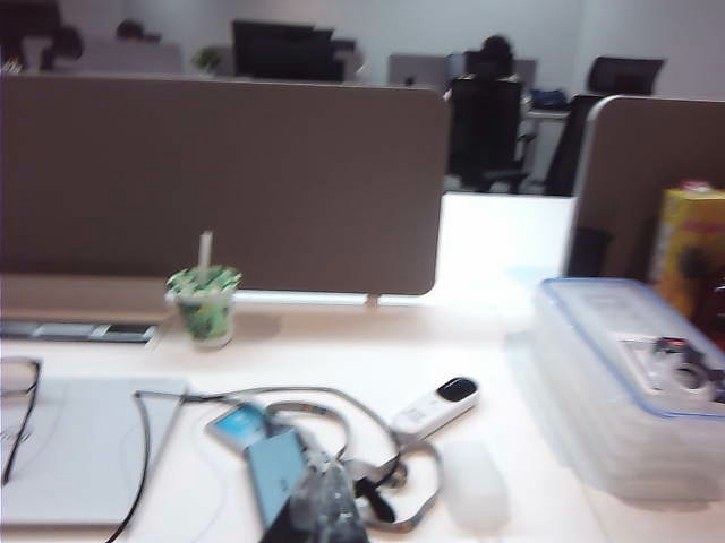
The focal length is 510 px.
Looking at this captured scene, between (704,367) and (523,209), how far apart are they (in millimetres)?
983

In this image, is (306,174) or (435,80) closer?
(306,174)

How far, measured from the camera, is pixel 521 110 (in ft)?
10.792

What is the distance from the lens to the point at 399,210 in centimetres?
77.9

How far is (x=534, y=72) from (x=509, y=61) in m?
1.496

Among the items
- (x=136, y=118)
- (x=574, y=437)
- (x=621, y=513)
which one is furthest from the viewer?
(x=136, y=118)

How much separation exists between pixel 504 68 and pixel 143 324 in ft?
9.882

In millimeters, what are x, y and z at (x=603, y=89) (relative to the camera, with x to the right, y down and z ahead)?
(1032, -794, 2285)

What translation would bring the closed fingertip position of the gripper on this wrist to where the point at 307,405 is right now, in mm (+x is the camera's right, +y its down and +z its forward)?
(-62, 120, 499)

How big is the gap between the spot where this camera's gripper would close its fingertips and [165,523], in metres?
0.439

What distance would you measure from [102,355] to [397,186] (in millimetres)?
468

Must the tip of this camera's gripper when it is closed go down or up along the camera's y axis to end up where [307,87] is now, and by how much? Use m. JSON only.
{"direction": "up", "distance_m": 0.288}

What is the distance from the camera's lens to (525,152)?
3.962 meters

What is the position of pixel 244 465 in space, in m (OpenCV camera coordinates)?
(-0.126, 0.198, 0.521)

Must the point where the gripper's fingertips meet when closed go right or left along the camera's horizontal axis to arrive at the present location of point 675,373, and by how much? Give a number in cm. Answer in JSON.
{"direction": "right", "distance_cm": 29.1}

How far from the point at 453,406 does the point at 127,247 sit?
0.544m

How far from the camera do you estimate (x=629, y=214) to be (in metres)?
0.773

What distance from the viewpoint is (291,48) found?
1.848 m

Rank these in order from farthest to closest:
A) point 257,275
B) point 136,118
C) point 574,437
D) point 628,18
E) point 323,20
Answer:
1. point 323,20
2. point 628,18
3. point 257,275
4. point 136,118
5. point 574,437

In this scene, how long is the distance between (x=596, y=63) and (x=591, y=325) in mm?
2100

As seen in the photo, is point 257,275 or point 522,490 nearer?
point 522,490

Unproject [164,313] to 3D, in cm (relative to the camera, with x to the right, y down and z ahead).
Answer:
(-31.5, 6.8, 79.6)

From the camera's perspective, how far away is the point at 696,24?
2.974 meters

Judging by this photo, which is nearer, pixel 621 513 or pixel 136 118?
pixel 621 513

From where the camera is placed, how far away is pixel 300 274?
0.819m

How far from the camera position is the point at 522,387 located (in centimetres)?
66.3

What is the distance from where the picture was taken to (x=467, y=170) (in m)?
3.253
